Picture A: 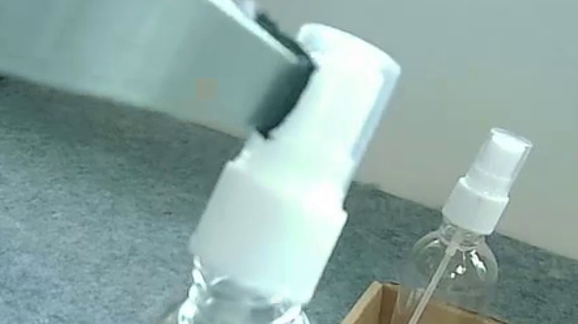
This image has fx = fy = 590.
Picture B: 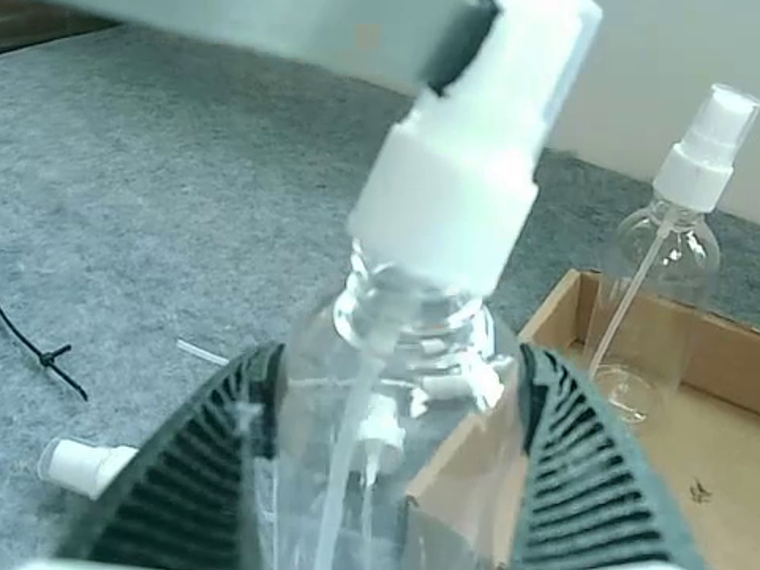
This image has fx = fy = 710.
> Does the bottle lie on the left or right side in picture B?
Right.
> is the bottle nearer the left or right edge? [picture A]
Right.
